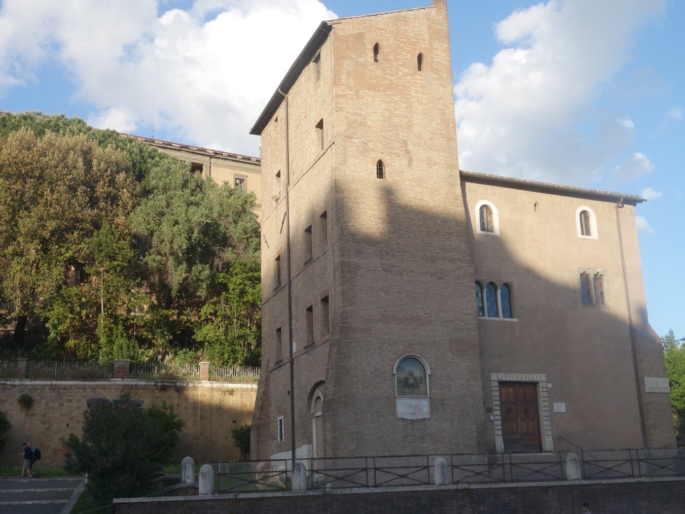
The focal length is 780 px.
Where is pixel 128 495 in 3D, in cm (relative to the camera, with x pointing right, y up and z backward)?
(-530, -590, -1931)

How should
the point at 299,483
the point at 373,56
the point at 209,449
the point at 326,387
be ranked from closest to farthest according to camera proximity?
1. the point at 299,483
2. the point at 326,387
3. the point at 373,56
4. the point at 209,449

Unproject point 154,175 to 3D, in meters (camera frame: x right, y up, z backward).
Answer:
(-10.32, 4.45, -43.62)

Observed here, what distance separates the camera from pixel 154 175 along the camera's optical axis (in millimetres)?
43620

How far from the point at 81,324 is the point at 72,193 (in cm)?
655

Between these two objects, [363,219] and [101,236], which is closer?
[363,219]

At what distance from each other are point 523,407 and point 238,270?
18.9 m

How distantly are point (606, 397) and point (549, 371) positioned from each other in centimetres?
269

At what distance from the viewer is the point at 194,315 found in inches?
1648

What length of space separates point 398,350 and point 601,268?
1057cm

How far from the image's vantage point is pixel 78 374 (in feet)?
114

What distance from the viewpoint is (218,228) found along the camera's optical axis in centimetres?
4245

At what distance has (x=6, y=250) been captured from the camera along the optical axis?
36.9 meters

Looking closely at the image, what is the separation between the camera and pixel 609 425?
27.7 m

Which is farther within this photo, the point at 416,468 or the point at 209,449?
the point at 209,449

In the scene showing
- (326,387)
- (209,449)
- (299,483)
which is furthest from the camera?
(209,449)

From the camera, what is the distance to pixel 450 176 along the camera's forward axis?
26971 millimetres

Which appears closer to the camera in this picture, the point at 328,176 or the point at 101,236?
the point at 328,176

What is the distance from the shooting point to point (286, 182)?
3018 centimetres

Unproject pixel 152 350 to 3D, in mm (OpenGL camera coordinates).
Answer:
(-9606, -4757, -39693)

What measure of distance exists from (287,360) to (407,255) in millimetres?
6224

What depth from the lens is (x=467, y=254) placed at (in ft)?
86.3

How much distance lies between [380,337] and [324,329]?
2155 mm
